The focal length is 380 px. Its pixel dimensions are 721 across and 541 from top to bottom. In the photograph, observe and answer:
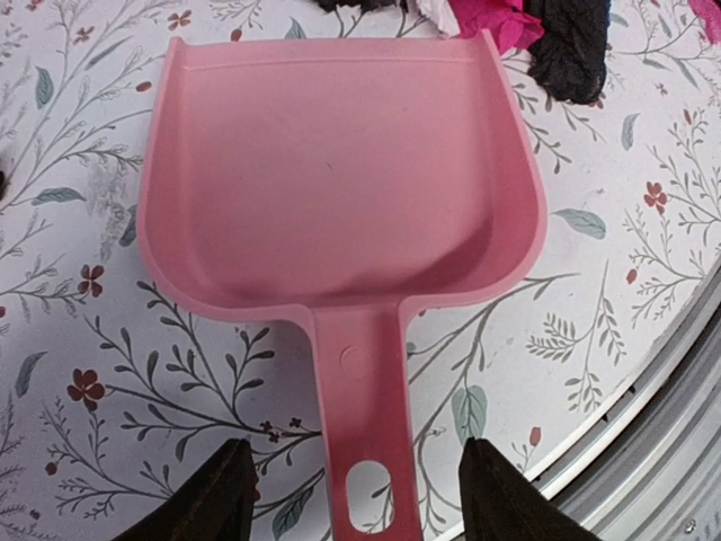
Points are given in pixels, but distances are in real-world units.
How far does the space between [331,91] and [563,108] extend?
112 mm

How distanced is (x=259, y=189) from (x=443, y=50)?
10.5cm

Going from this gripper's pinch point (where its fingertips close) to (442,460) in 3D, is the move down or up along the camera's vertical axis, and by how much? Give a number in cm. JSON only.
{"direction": "down", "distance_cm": 2.5}

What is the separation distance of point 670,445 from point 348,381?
0.188m

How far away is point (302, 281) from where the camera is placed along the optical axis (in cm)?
13.9

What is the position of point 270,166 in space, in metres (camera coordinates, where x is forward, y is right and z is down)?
(0.144, -0.034, -0.039)

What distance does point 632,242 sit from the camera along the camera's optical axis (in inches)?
6.01

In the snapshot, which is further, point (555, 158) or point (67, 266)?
point (555, 158)

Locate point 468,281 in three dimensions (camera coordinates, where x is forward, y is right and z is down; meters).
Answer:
(0.138, 0.041, 0.006)

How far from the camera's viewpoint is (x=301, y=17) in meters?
0.155

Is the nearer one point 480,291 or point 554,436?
point 480,291

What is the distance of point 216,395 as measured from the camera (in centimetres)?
13.3

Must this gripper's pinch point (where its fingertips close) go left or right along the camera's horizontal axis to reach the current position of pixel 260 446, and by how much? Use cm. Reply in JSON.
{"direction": "left", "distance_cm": 3.7}

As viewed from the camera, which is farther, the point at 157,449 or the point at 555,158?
the point at 555,158

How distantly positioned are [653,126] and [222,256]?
0.765 ft

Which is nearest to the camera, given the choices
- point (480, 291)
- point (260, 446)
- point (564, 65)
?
point (480, 291)

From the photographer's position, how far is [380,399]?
0.332 ft

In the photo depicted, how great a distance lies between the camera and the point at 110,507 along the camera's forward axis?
12.2cm

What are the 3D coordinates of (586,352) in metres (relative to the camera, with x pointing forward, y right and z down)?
(0.144, 0.100, 0.038)

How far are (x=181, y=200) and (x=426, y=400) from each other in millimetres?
121

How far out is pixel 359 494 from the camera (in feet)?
0.431

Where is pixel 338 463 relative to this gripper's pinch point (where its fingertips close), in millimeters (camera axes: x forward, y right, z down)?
(4, -6, 4)

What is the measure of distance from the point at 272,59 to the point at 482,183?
10.6 centimetres

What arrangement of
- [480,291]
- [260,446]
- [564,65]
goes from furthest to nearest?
[564,65], [260,446], [480,291]

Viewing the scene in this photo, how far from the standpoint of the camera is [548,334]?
0.144m

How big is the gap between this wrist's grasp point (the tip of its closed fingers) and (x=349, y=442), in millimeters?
7

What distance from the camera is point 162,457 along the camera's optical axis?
0.127 meters
